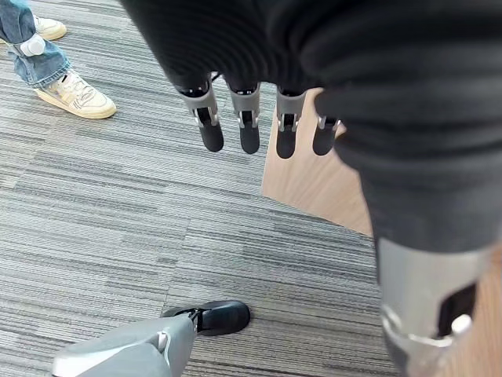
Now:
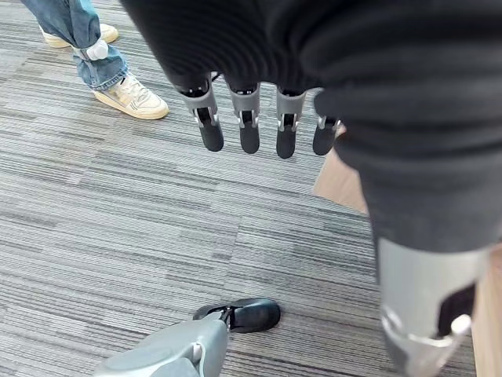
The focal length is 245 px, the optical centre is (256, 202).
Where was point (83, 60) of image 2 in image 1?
[18, 56]
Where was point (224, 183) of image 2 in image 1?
[173, 185]
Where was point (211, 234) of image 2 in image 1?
[157, 238]
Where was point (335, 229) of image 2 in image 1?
[285, 230]
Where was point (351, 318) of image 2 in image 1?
[295, 317]
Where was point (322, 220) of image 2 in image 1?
[273, 221]
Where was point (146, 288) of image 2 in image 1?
[83, 296]
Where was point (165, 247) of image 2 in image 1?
[105, 253]
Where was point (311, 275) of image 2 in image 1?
[260, 276]
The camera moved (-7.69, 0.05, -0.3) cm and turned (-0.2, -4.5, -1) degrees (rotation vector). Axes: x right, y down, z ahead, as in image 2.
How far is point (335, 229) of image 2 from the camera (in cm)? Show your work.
Same point in image 1: (285, 230)
Lens distortion: small
With the camera's turn undone = (285, 230) rotated by (0.2, 4.5, 1) degrees = (304, 230)
Parallax in x = 304 - 335 = -31 px
Pixels from centre = 304 - 256 = 48 px
Depth = (focal length × move right - pixels from centre × move ahead) / parallax = (245 × (-7.69) - 48 × (-0.3)) / (-31) = (-1884.05 - (-14.4)) / (-31) = -1869.65 / (-31) = 60.3 cm
